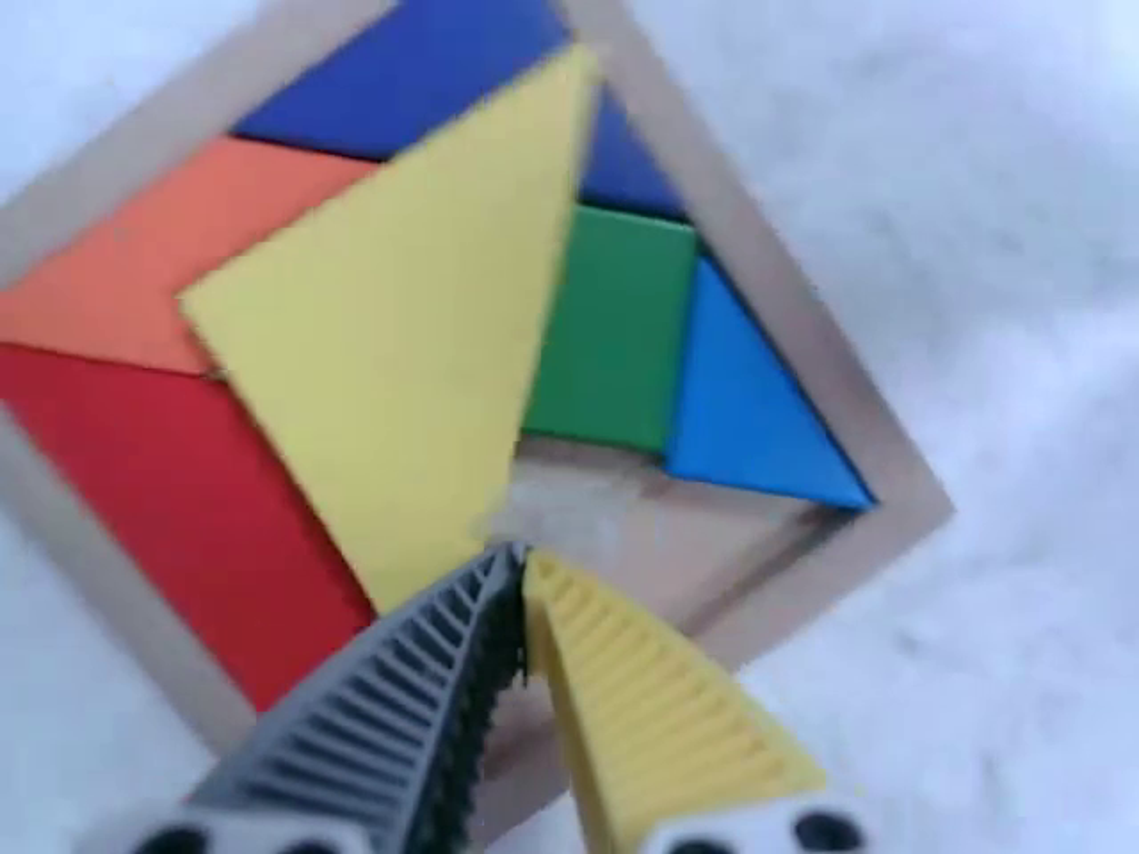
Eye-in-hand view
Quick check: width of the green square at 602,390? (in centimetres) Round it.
2cm
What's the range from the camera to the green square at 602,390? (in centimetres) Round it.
12cm
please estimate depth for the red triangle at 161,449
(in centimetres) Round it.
12cm
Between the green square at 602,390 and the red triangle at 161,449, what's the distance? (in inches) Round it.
3in
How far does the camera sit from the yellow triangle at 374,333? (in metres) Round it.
0.12m
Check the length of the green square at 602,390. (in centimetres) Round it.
3cm
